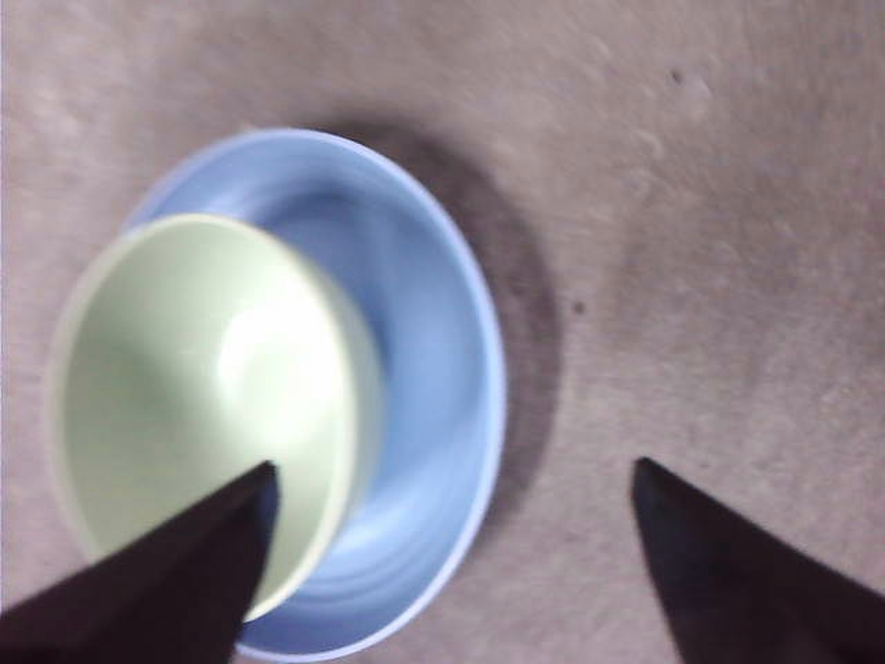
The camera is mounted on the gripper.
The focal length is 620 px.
For the fingers to line up with the bowl near <194, 374>, the hand should shift eleven centimetres left.
Counting only the direction the gripper points, the bowl near <194, 374> is ahead of the jaw tips by fourteen centimetres.
